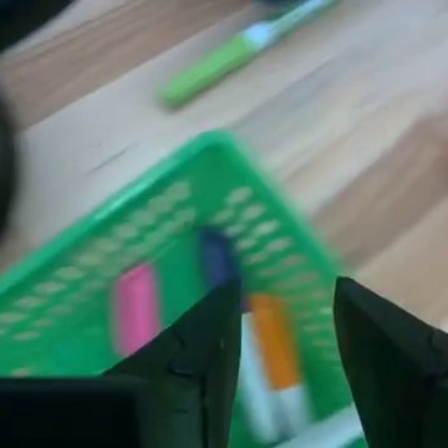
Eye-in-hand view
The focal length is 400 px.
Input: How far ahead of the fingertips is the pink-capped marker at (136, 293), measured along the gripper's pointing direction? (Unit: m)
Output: That'd be 0.042 metres.
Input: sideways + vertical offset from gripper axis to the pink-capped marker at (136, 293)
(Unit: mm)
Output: Move the gripper 56 millimetres left and 22 millimetres down.
